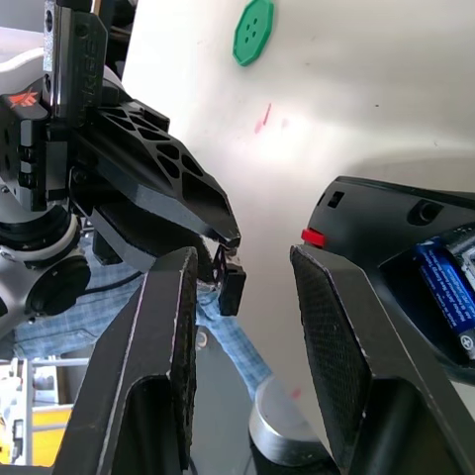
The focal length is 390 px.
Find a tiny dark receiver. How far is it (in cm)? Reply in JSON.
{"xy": [233, 287], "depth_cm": 9.8}
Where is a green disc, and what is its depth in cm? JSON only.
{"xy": [252, 31], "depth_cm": 27.4}
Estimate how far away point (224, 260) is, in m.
0.101
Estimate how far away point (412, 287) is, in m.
0.128
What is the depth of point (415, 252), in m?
0.126
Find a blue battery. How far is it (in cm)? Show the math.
Location: (455, 299)
Opposite edges: (439, 308), (471, 290)
Span in the image = √((471 − 439)² + (308 − 290)²) = 37 px
Actual span ≈ 1.1 cm
Depth = focal length × actual span ÷ span in the image = 390 × 1.1 ÷ 37 = 11.6 cm
